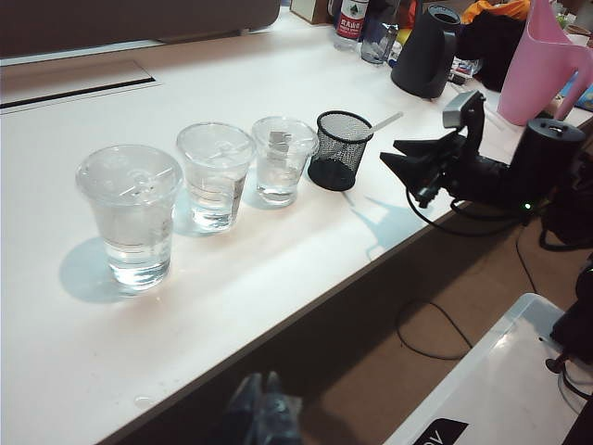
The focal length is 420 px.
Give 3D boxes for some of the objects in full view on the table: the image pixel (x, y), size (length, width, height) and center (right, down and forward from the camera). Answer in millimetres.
clear plastic cup: [131, 191]; [90, 78, 149]; [-173, 6, 460] mm

